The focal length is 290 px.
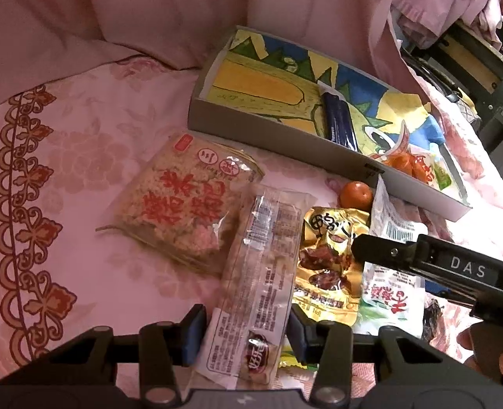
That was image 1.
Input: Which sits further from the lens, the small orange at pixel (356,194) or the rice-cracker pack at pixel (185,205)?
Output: the small orange
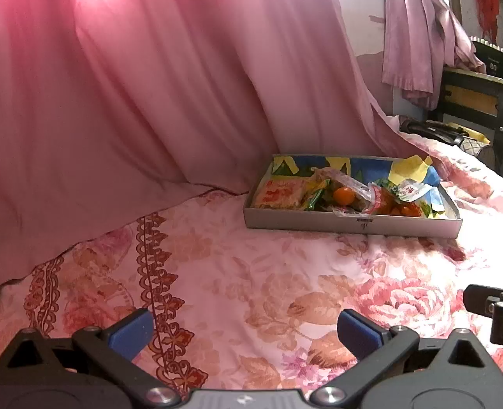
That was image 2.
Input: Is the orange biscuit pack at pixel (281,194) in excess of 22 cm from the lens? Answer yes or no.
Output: yes
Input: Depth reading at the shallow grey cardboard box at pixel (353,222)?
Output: roughly 41.0 cm
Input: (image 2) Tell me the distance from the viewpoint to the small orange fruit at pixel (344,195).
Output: roughly 44.1 cm
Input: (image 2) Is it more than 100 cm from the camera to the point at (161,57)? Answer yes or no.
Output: no
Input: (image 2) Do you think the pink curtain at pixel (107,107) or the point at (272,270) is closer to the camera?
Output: the point at (272,270)
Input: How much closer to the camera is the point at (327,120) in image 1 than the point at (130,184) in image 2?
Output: 22.1 cm
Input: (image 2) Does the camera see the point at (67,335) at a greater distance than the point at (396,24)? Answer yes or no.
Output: no
